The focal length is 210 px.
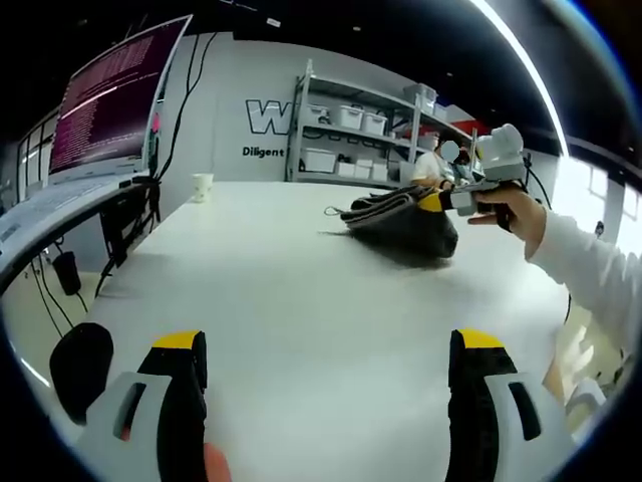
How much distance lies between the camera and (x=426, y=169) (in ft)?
5.299

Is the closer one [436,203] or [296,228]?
[436,203]

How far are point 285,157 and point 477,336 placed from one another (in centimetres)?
281.5

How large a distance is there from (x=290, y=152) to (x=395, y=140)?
1.340 meters

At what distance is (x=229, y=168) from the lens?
2.373 meters

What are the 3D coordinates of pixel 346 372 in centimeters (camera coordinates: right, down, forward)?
(1.8, 10.5, 14.5)

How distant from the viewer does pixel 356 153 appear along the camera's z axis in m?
2.893

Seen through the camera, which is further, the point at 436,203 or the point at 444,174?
the point at 444,174

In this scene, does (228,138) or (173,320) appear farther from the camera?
(228,138)

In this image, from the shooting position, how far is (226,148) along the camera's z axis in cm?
225.4

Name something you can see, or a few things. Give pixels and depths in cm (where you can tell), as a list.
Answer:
- monitor (115,95)
- white table (301,291): 24.2 cm
- seated person (433,166): 158.9 cm
- grey towel (399,223): 34.2 cm
- paper cup (203,187): 54.2 cm

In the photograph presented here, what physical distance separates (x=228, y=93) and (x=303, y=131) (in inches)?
44.56

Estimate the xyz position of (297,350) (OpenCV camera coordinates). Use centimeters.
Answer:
(-2.3, 9.3, 16.1)

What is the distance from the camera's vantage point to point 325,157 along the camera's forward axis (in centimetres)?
240.6

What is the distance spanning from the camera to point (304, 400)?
0.387 ft

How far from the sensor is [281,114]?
92.17 inches

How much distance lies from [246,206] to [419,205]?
45.4 cm

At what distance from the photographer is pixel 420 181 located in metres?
1.651
